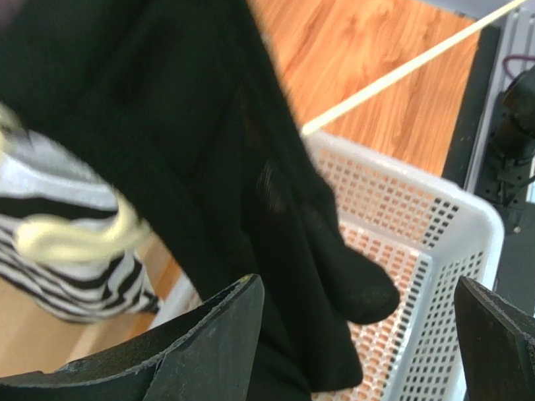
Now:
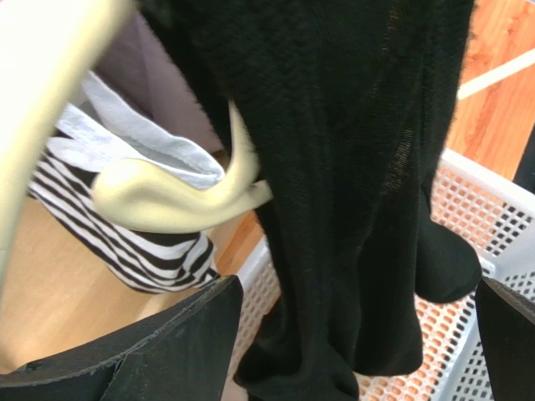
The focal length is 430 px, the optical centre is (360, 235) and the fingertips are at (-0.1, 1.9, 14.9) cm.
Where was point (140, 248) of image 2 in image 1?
[59, 273]
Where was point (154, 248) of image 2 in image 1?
[73, 270]
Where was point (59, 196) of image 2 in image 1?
out of view
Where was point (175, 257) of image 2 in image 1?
[95, 276]
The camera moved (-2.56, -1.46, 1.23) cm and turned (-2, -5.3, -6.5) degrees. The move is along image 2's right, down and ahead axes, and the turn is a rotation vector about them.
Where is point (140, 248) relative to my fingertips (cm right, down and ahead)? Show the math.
Match in image 1: (59, 273)
Lens distortion: small, but the point shifts too little to triangulate reliably
Depth: about 26.0 cm
Right of the camera = (x - centre x) * depth / focal length = (140 - 360) * 26.0 / 430 = -13.3 cm
Down from the camera = (y - centre y) * depth / focal length = (248 - 235) * 26.0 / 430 = 0.8 cm
From the fingertips = (right, down, depth) - fingertips = (-13.3, 0.8, 26.0) - (-0.1, 1.9, 14.9) = (-13.2, -1.1, 11.1) cm
If I closed now, would that point be between the fingertips? no
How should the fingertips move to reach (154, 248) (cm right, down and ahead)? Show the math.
Match in image 1: (73, 270)
Lens distortion: too large to triangulate
Depth: about 24.6 cm
Right of the camera = (x - centre x) * depth / focal length = (154 - 360) * 24.6 / 430 = -11.8 cm
Down from the camera = (y - centre y) * depth / focal length = (248 - 235) * 24.6 / 430 = 0.7 cm
From the fingertips = (right, down, depth) - fingertips = (-11.8, 0.7, 24.6) - (-0.1, 1.9, 14.9) = (-11.7, -1.2, 9.7) cm
If I closed now, would that point be between the fingertips? no
